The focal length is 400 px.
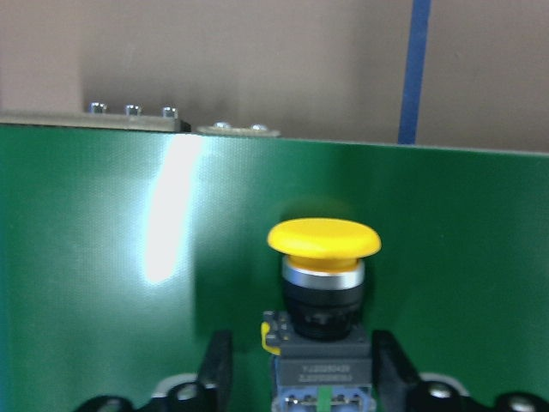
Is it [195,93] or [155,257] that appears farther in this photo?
[195,93]

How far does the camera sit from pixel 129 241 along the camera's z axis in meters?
0.165

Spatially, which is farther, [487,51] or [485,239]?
[487,51]

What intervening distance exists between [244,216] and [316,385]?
0.069m

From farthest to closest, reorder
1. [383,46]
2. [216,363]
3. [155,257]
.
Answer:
[383,46] > [155,257] > [216,363]

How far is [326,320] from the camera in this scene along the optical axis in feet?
0.447

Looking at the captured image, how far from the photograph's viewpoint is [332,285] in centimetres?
13.6

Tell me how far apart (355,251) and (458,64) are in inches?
6.48

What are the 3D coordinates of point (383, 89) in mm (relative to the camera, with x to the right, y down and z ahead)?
(64, -70, 239)

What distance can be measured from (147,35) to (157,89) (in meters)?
0.032

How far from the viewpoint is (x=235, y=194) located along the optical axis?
163 mm

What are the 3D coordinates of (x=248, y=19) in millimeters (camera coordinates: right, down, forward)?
(-18, -109, 233)

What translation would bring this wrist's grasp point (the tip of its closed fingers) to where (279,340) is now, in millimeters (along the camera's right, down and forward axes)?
(-12, -12, -23)

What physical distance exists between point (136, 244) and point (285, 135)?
11.5 centimetres

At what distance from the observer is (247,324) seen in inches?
6.65

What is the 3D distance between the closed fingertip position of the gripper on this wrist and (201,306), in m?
0.048

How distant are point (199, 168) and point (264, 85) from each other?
9.8 centimetres

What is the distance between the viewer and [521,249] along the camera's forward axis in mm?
167

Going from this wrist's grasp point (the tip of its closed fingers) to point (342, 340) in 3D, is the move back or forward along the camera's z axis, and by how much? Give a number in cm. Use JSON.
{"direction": "back", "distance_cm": 2.3}

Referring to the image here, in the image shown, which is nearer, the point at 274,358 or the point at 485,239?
the point at 274,358

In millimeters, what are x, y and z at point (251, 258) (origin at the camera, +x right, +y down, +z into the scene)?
(-11, 22, 165)

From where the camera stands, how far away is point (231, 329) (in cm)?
17.0

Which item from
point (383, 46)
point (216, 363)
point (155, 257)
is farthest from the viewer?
point (383, 46)

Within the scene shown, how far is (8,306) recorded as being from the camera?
6.48 inches

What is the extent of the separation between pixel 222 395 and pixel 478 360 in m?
0.117

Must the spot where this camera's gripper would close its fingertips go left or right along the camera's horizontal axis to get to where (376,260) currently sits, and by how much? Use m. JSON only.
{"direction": "right", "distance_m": 0.029}

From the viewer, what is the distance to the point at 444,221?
0.548 feet
